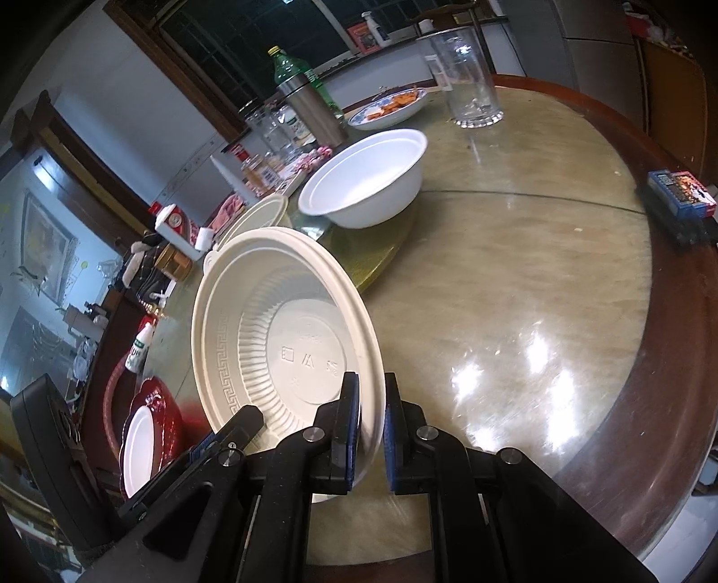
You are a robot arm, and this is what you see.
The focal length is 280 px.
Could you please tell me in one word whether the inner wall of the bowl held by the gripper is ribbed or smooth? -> Ribbed
How far is the spot at (454,106) located from the white bowl located at (365,179)? No need to be exact. -> roughly 180 millimetres
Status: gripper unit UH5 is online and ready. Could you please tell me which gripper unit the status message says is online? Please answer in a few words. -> Gripper unit UH5
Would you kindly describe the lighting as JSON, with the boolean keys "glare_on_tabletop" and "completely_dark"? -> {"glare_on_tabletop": true, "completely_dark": false}
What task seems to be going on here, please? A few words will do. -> Gripping and moving a bowl
the spot at (454,106) further than 500 millimetres from cam -> no
What's the camera's distance to the white bowl located at (365,179)? No need to be exact. -> roughly 323 millimetres
